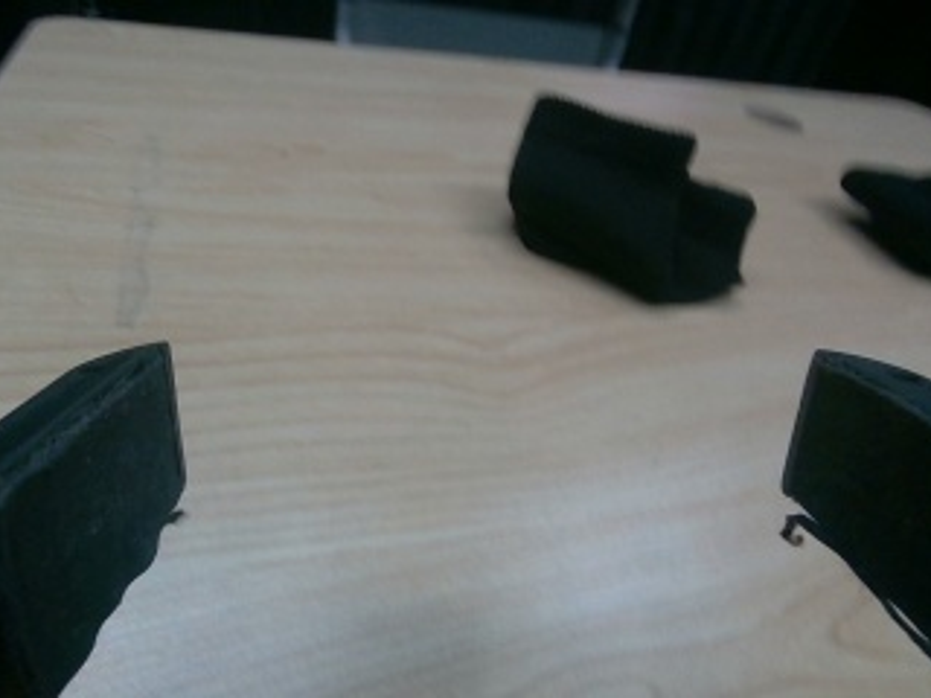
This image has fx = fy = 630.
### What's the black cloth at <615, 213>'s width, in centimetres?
6.4 centimetres

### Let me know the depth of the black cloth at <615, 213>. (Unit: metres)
0.257 metres

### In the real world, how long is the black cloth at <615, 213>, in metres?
0.105 metres

